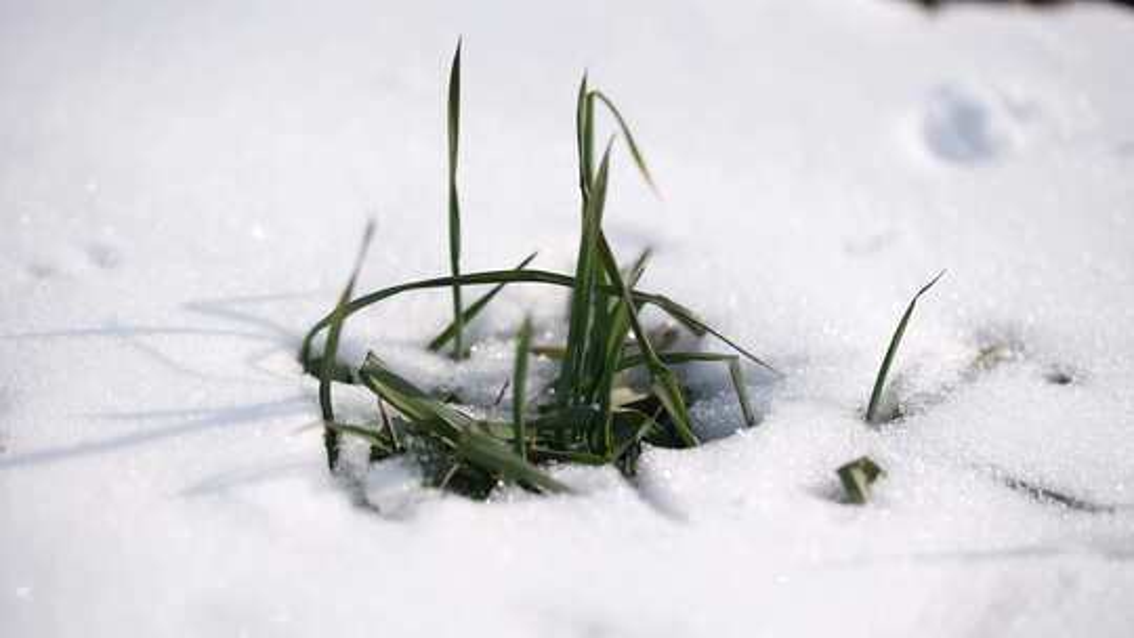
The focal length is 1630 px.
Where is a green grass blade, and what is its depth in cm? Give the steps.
Location: (521, 278)
Edges: (320, 320), (773, 370)
Span in pixels = √((773 - 320)² + (370 - 320)²) = 456 px
True span ≈ 13.8 cm
Depth = focal length × true span / span in pixels = 1630 × 13.8 / 456 = 49.3 cm
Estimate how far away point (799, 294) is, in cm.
54.5
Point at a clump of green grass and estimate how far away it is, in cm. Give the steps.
Location: (582, 359)
Edges: (330, 460), (662, 296)
Span in pixels = √((662 - 330)² + (460 - 296)²) = 370 px
True span ≈ 10.8 cm
Depth = focal length × true span / span in pixels = 1630 × 10.8 / 370 = 47.6 cm
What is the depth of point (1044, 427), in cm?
49.2
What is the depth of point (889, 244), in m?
0.578
